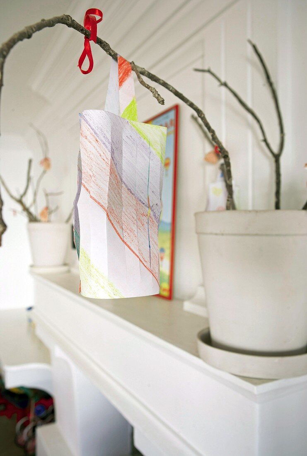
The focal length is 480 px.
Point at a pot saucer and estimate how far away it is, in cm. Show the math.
Position in the image: (49, 269)
Edge pixels: (30, 269), (68, 269)
Span in the image = 68 - 30 = 38 px
True span ≈ 13.9 cm
Depth = focal length * true span / span in the image = 480 * 13.9 / 38 = 175.6 cm
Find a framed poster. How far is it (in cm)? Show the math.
Position in the image: (168, 200)
Edge pixels: (167, 299), (171, 107)
Span in the image = sqrt((171 - 167)^2 + (299 - 107)^2) = 192 px
True span ≈ 45.6 cm
Depth = focal length * true span / span in the image = 480 * 45.6 / 192 = 114.0 cm
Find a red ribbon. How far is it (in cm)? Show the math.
Position in the image: (93, 37)
Edge pixels: (84, 73), (94, 8)
Span in the image = sqrt((94 - 84)^2 + (73 - 8)^2) = 66 px
True span ≈ 8.1 cm
Depth = focal length * true span / span in the image = 480 * 8.1 / 66 = 58.9 cm
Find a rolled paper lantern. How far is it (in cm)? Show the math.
Position in the image: (119, 194)
Edge pixels: (117, 296), (119, 55)
Span in the image = sqrt((119 - 117)^2 + (296 - 55)^2) = 241 px
True span ≈ 28.2 cm
Depth = focal length * true span / span in the image = 480 * 28.2 / 241 = 56.2 cm
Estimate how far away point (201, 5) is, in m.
0.995
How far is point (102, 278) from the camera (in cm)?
55.0
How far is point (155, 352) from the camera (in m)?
0.884
